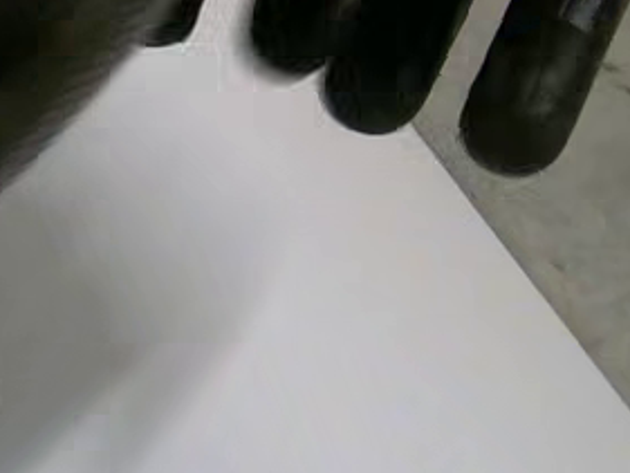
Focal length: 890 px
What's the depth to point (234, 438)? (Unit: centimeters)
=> Somewhere near 24.7 centimeters.
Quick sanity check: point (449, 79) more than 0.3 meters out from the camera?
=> yes
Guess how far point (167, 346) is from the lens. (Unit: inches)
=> Its depth is about 9.7 inches.
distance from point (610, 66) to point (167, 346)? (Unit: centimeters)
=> Roughly 34.3 centimeters in a straight line.
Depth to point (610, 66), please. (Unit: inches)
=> The camera is 19.4 inches from point (610, 66).
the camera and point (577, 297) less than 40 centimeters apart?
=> no
